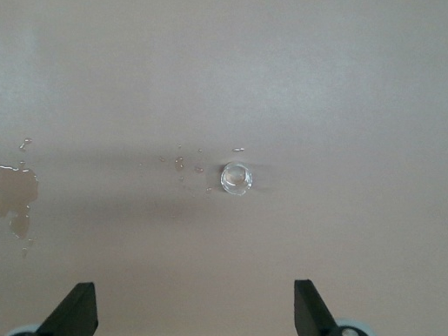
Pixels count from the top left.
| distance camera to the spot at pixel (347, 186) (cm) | 62 |
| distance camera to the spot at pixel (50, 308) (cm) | 65 |
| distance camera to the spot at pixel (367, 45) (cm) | 59 |
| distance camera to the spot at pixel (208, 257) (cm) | 64 |
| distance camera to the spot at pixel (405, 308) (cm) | 66 |
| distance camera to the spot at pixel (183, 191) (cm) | 62 |
